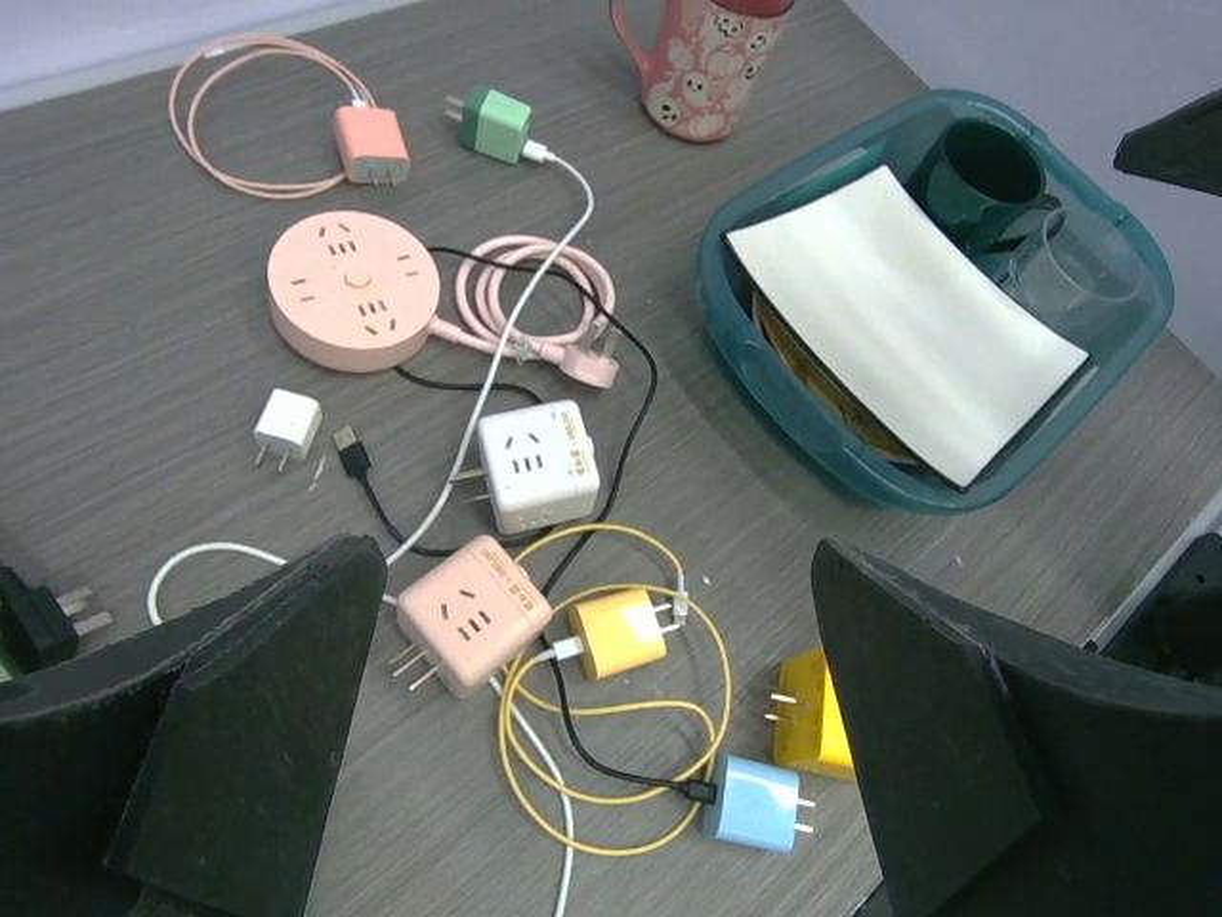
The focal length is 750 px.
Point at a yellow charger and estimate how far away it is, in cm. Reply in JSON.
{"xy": [619, 633], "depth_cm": 40.9}
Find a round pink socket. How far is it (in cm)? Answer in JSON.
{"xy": [352, 291], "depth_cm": 45.0}
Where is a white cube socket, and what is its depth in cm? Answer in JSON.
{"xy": [541, 465], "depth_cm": 40.4}
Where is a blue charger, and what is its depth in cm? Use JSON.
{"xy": [755, 803], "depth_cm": 39.0}
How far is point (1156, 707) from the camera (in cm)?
6.2
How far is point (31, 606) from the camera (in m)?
0.343
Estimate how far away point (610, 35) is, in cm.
65.0
